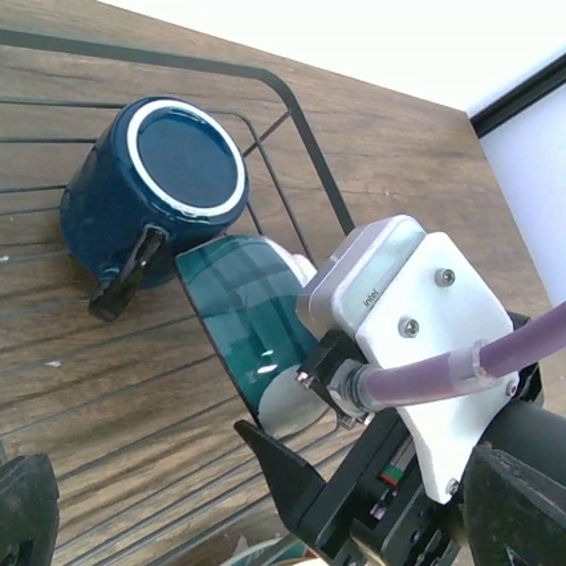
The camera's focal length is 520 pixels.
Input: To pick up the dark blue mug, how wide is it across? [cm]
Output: Roughly 7.2 centimeters.
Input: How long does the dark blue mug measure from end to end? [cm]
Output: Roughly 11.0 centimeters.
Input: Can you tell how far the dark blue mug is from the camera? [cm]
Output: Roughly 25.9 centimeters.
